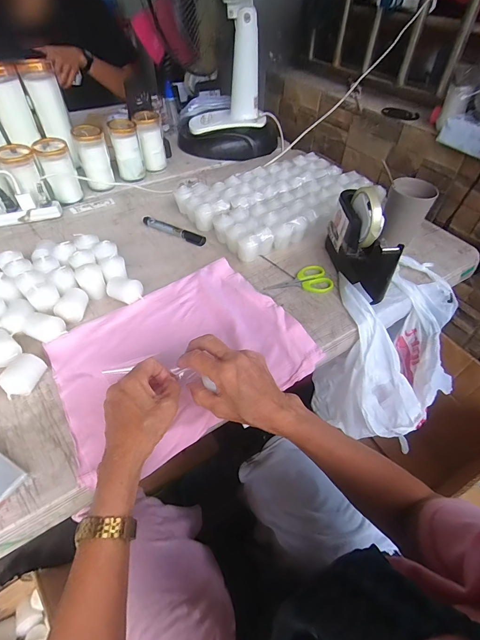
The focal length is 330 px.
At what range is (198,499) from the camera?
2.197 ft

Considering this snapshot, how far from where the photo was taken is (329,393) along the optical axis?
1.879 feet

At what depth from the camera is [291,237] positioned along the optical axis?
628mm

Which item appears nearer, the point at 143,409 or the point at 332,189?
the point at 143,409

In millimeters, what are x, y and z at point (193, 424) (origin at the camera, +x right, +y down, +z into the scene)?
(-56, 126, 392)

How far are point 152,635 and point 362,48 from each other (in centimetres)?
142.6

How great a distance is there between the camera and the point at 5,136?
77.0cm

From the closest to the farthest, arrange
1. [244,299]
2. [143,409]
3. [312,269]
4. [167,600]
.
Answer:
[143,409], [167,600], [244,299], [312,269]

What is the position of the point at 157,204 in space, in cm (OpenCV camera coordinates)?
(-18.3, -25.5, 74.3)

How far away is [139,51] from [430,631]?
1.61 meters

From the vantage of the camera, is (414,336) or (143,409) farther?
(414,336)

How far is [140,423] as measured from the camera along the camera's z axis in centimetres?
30.9

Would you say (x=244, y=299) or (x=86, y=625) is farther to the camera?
(x=244, y=299)

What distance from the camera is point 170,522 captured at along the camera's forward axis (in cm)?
45.7

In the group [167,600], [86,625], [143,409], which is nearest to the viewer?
[86,625]

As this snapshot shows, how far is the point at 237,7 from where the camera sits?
0.81 m

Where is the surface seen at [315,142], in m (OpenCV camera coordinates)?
(0.238, -0.552, 1.039)

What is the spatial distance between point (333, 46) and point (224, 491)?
1.26 metres

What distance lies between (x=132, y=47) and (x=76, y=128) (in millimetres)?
748

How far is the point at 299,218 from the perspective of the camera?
0.62 m

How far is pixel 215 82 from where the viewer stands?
110.2cm

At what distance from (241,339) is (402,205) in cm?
38.5

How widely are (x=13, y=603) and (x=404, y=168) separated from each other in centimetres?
121.5
